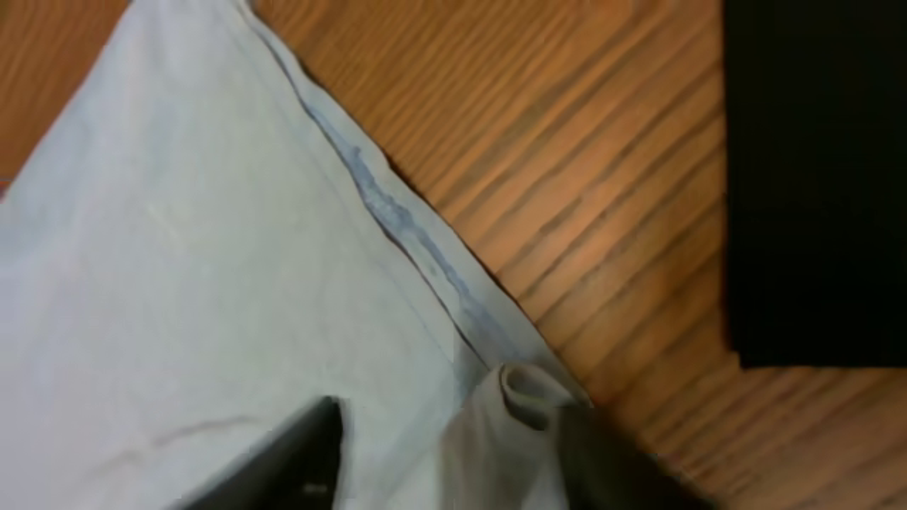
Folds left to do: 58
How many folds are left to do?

58 folds

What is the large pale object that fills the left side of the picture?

A piece of cloth

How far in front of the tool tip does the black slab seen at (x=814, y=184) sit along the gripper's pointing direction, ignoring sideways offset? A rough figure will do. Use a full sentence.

The axial distance from the jaws to the black slab seen at (x=814, y=184) is 44 mm.

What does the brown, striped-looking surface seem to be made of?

It seems to be made of wood.

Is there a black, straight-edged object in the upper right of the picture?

Yes, there is a black, straight-edged object in the upper right.

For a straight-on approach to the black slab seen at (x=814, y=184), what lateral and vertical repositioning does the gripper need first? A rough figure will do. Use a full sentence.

The end effector points straight at the black slab seen at (x=814, y=184) after shifting 95 mm right and 38 mm up.

